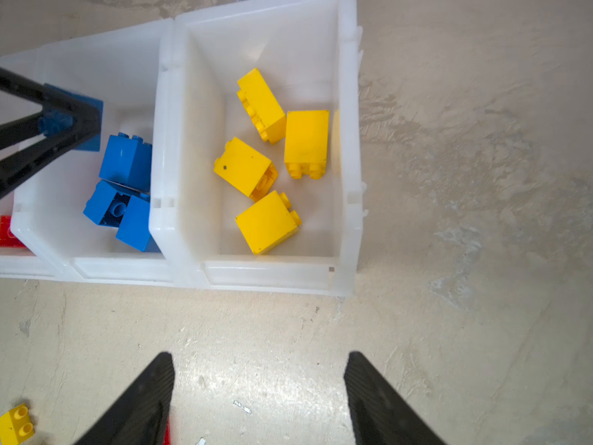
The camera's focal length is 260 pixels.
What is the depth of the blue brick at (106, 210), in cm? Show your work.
Actual span ≈ 3.4 cm
Endpoints: (99, 224), (120, 186)
Apparent span = √((120 - 99)² + (224 - 186)²) = 43 px
Depth = focal length × actual span / apparent span = 260 × 3.4 / 43 = 20.6 cm
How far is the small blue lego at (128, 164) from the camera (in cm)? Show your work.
Actual span ≈ 4.3 cm
Endpoints: (123, 185), (136, 136)
Apparent span = √((136 - 123)² + (185 - 136)²) = 51 px
Depth = focal length × actual span / apparent span = 260 × 4.3 / 51 = 21.9 cm
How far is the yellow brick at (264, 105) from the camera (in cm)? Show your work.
Actual span ≈ 2.5 cm
Endpoints: (249, 115), (275, 99)
Apparent span = √((275 - 249)² + (115 - 99)²) = 31 px
Depth = focal length × actual span / apparent span = 260 × 2.5 / 31 = 21.0 cm
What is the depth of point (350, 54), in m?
0.148
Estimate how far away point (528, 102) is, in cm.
19.2
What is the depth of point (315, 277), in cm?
17.6
